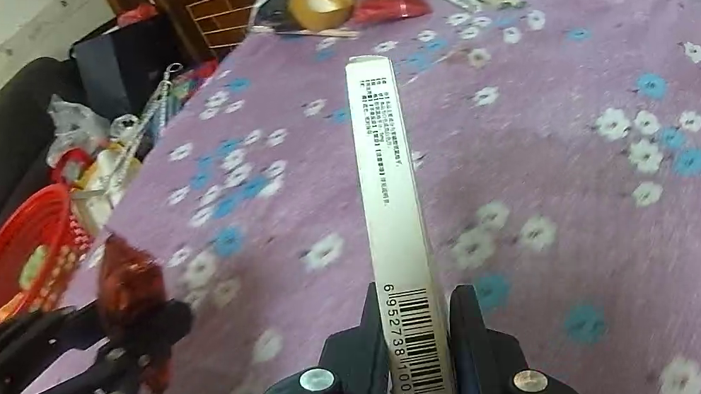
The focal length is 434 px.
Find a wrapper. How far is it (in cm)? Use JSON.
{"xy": [126, 275], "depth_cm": 15.1}
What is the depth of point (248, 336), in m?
0.233
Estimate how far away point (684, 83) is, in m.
0.281
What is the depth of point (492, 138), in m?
0.292
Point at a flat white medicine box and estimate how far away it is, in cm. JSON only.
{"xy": [388, 190], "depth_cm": 11.0}
